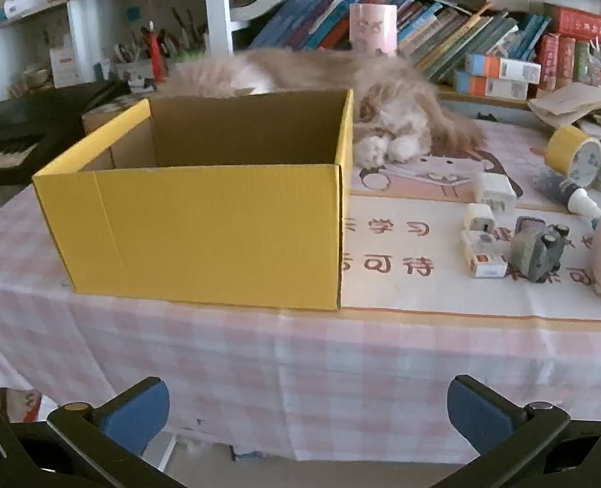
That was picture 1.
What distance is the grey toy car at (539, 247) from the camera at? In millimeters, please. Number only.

322

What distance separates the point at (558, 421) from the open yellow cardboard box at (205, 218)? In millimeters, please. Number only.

252

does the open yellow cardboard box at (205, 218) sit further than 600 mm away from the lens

No.

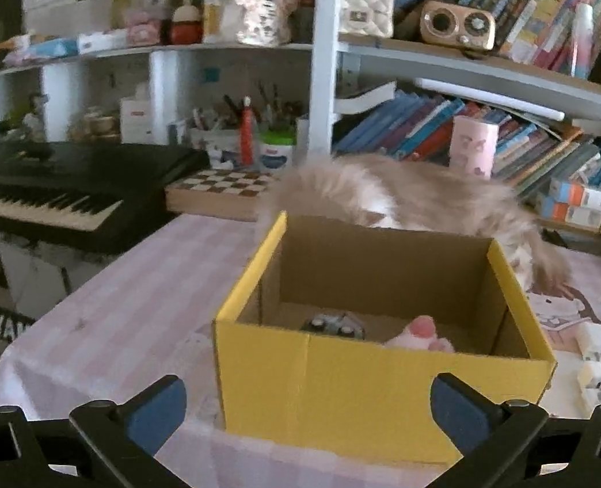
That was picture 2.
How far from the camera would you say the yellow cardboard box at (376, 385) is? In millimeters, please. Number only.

273

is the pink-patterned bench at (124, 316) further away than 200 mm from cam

Yes.

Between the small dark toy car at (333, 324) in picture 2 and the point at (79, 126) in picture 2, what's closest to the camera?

small dark toy car at (333, 324) in picture 2

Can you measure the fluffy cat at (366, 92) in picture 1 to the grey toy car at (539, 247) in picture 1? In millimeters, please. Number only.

363

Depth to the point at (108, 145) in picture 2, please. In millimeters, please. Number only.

978

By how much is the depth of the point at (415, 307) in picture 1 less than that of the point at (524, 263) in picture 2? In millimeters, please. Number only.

243

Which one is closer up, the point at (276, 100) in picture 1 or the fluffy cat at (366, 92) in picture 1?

point at (276, 100) in picture 1

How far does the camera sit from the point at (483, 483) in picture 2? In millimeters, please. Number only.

60

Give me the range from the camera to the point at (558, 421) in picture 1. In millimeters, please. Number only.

77

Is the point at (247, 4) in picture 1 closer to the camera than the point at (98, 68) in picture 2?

Yes.

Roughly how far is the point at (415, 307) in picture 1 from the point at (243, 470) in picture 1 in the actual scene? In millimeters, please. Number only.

800

